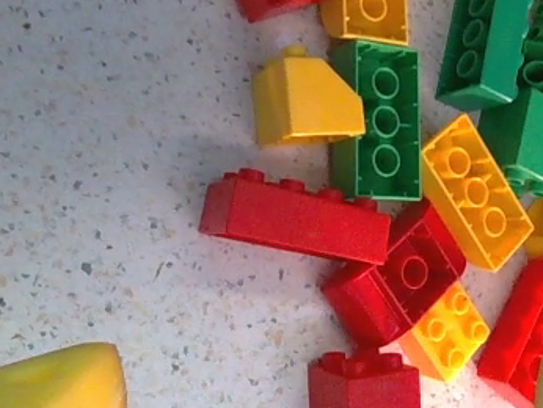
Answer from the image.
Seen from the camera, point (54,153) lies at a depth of 0.21m.
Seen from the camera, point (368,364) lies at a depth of 0.23m.
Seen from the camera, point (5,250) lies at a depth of 0.21m.
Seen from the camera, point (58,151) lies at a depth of 0.22m.
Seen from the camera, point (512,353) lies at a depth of 0.27m.
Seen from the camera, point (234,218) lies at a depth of 0.21m.
